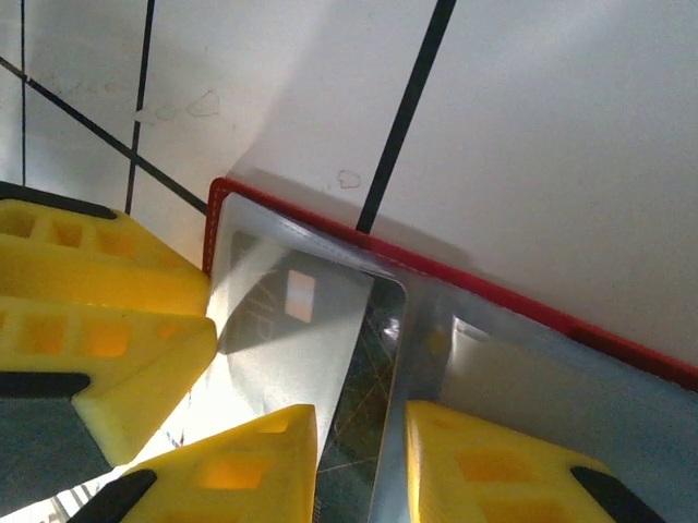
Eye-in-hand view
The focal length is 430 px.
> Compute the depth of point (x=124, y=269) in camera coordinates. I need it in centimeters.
11.5 cm
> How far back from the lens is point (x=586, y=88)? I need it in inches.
2.7 in
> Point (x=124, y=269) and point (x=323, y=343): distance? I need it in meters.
0.058 m
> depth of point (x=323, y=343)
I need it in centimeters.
10.4 cm
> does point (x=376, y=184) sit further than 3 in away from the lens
Yep
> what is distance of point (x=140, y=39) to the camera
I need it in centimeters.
14.0 cm
